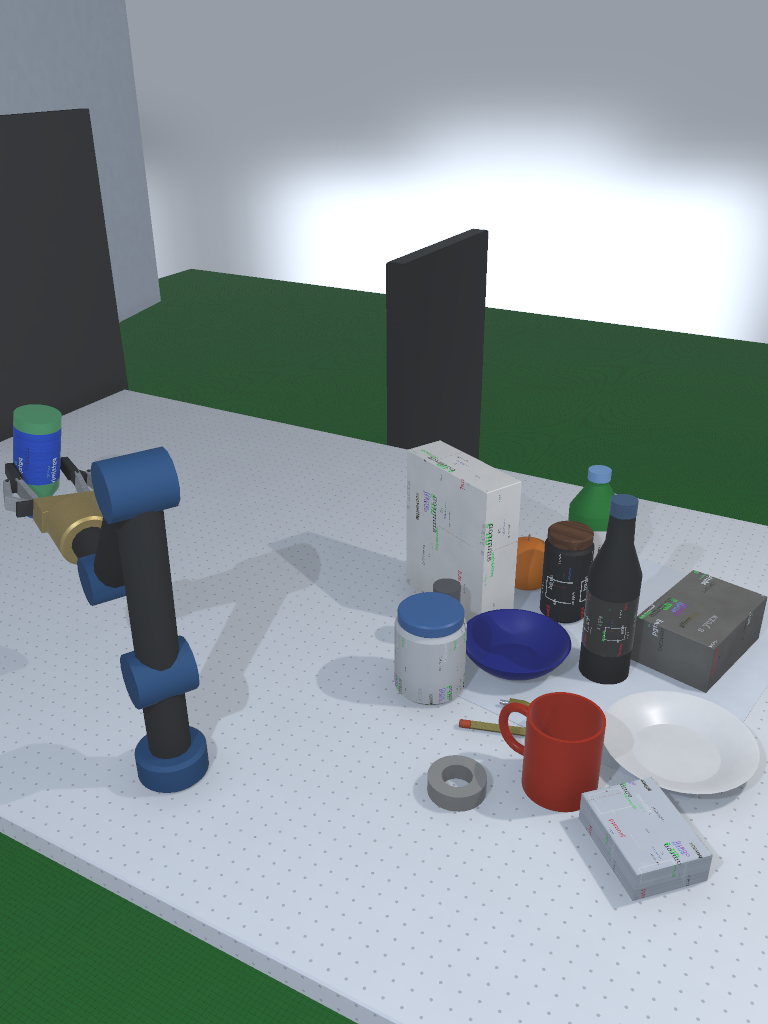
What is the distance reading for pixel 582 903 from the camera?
820mm

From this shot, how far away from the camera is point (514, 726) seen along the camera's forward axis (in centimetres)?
101.7

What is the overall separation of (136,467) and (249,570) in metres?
0.57

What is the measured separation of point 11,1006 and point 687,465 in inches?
116.75

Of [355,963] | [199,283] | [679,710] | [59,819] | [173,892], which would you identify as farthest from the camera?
[199,283]

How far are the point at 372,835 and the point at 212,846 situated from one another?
0.504ft

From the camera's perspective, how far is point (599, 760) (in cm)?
90.8

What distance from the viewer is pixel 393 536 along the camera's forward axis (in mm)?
1428

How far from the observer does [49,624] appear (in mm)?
1219

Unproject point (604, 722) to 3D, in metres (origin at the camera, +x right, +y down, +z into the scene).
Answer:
(0.216, 0.206, 0.902)

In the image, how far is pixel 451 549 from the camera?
1.19 m

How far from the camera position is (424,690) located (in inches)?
41.28

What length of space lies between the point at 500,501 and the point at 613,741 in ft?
1.01

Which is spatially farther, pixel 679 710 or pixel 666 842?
pixel 679 710

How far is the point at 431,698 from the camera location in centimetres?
105.3

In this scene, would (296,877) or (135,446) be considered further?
(135,446)

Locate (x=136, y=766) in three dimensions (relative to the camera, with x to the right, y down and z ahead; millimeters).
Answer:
(-256, 263, 952)
